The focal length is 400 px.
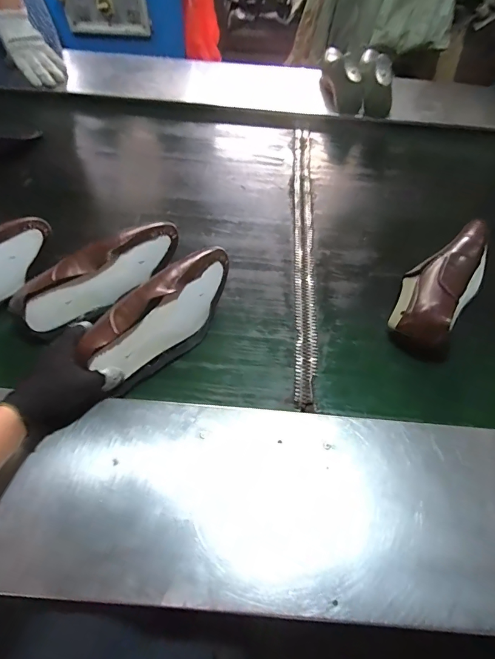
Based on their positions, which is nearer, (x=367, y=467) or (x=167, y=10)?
(x=367, y=467)

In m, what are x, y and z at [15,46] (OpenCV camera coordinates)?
(-0.556, -0.679, 0.951)

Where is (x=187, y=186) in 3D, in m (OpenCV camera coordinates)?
(-0.123, -0.295, 0.819)

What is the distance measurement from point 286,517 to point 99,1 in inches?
87.80

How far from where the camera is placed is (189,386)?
0.573 metres

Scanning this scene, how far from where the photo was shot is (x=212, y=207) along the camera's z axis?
2.572 ft

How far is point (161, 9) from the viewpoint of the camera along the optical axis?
175.9 cm

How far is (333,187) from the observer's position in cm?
84.5

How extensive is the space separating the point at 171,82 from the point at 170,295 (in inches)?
31.01

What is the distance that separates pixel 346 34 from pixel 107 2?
3.687 ft

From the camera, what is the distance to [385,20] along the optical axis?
1.185 metres

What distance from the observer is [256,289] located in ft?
2.218

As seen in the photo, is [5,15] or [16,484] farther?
[5,15]

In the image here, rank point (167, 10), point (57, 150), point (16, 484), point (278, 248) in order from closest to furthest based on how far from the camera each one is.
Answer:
point (16, 484), point (278, 248), point (57, 150), point (167, 10)

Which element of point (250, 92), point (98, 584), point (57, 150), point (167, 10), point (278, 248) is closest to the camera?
point (98, 584)

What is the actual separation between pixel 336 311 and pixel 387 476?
0.898ft

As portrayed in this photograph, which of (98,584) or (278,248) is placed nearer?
(98,584)

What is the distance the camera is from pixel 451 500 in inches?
18.70

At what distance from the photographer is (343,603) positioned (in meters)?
0.414

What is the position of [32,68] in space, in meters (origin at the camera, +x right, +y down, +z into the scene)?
(-0.519, -0.632, 0.959)

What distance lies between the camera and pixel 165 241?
25.45 inches

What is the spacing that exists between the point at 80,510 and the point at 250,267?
1.481 ft

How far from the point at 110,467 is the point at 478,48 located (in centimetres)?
152.0
